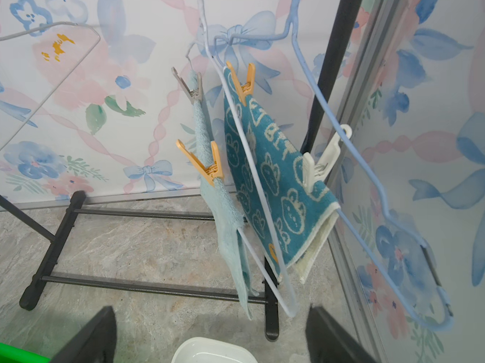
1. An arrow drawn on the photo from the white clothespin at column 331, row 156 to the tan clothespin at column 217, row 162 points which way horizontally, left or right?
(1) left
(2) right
(1) left
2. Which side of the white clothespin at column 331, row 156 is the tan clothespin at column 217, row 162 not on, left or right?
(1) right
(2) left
(1) right
